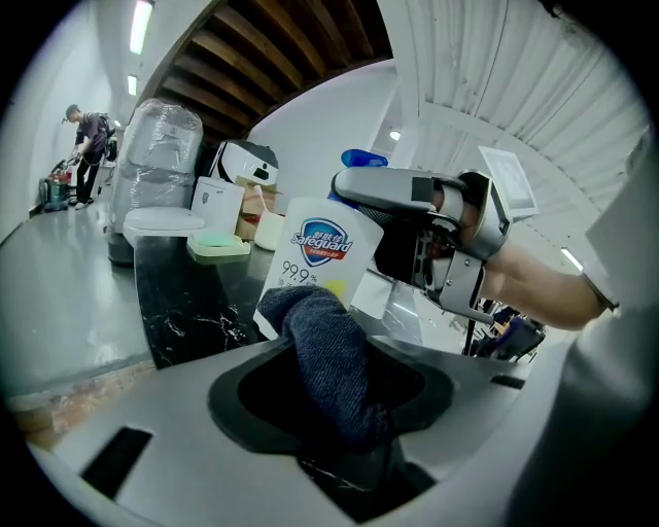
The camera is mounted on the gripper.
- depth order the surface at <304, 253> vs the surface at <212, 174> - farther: The surface at <212, 174>
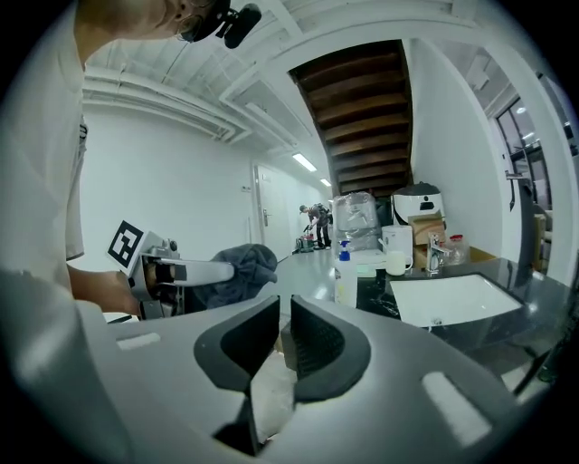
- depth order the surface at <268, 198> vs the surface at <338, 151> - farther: The surface at <268, 198>
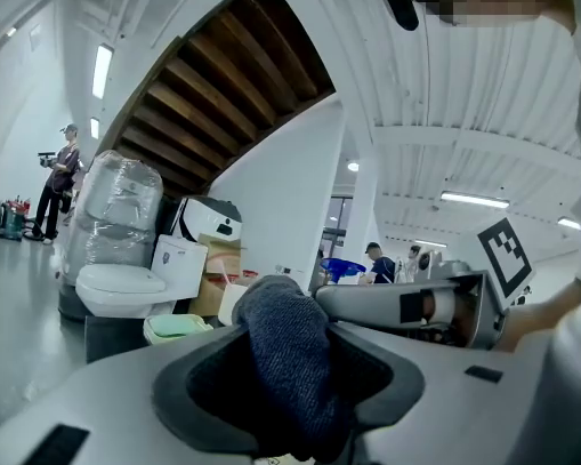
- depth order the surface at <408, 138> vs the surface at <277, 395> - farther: The surface at <408, 138>
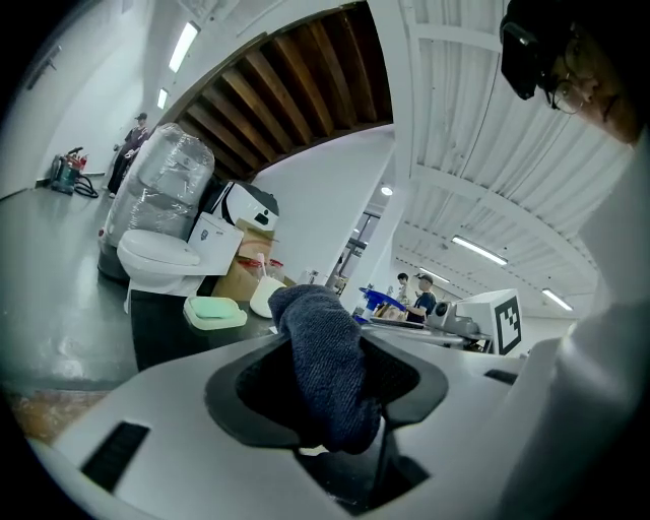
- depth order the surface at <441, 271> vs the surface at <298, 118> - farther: The surface at <441, 271>
